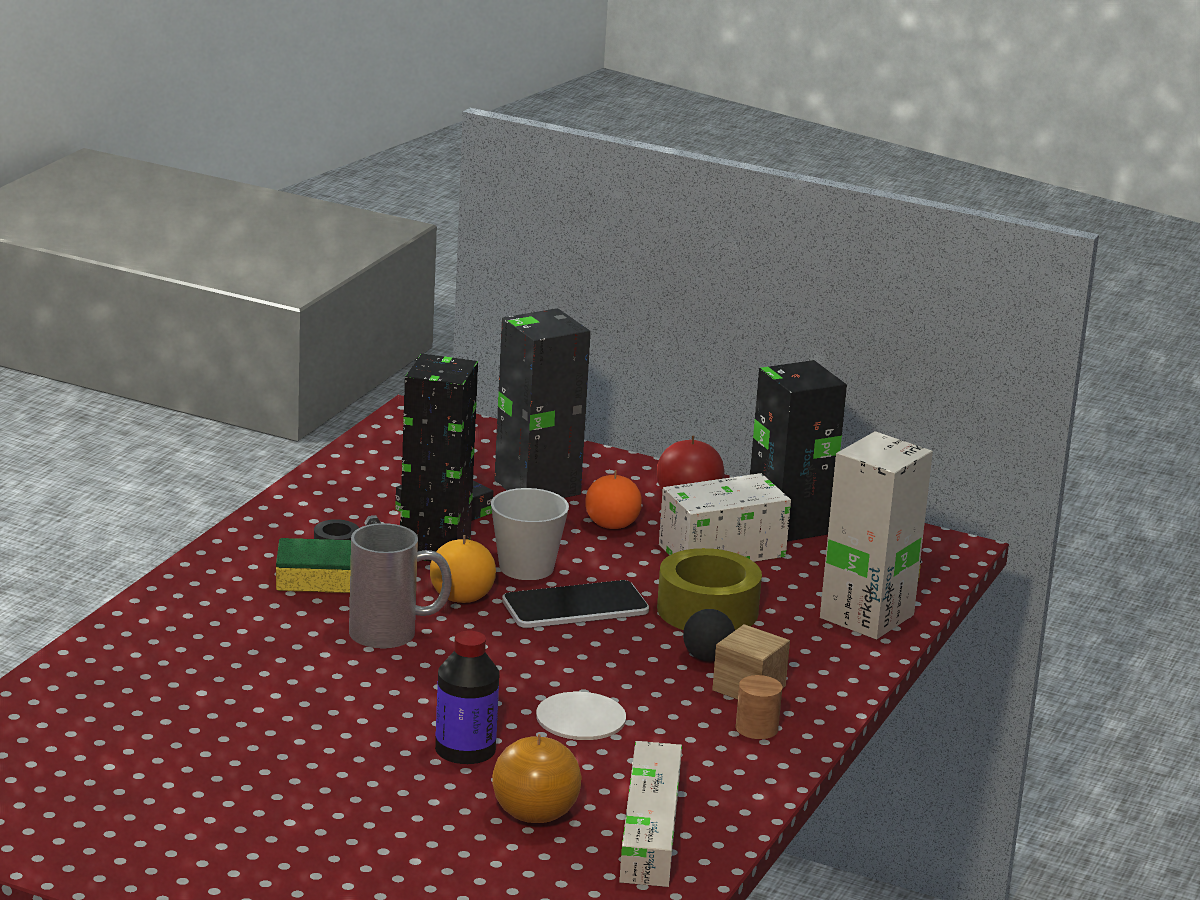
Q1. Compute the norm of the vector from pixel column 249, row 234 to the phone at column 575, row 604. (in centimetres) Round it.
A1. Somewhere around 216 cm.

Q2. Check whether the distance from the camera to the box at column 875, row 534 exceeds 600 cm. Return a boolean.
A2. False

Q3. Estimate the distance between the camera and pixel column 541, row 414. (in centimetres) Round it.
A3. That's 331 cm.

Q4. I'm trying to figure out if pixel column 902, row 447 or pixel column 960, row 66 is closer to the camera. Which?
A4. Looks like pixel column 902, row 447.

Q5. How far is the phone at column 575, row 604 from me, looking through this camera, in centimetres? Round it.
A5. About 312 cm from the camera.

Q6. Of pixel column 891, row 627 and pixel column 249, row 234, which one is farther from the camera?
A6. Looks like pixel column 249, row 234.

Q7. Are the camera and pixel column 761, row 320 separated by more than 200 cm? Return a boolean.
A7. True

